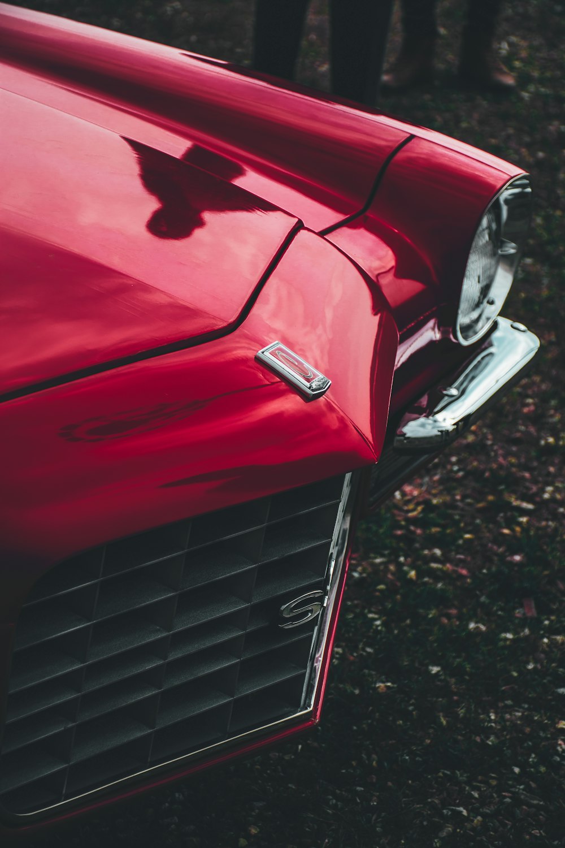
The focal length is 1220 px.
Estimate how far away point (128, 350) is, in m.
1.03
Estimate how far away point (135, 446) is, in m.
0.98
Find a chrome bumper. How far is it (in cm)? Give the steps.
Pixel: (466, 391)
Edges: (402, 452), (533, 333)
Apparent span = √((533 - 402)² + (452 - 333)²) = 177 px
True span ≈ 19.6 cm
Depth = focal length · true span / apparent span = 1220 · 19.6 / 177 = 135.1 cm
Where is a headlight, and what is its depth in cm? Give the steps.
Pixel: (494, 259)
Edges: (465, 342), (521, 176)
Apparent span = √((521 - 465)² + (342 - 176)²) = 175 px
True span ≈ 20.2 cm
Depth = focal length · true span / apparent span = 1220 · 20.2 / 175 = 140.8 cm
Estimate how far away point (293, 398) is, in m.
1.05
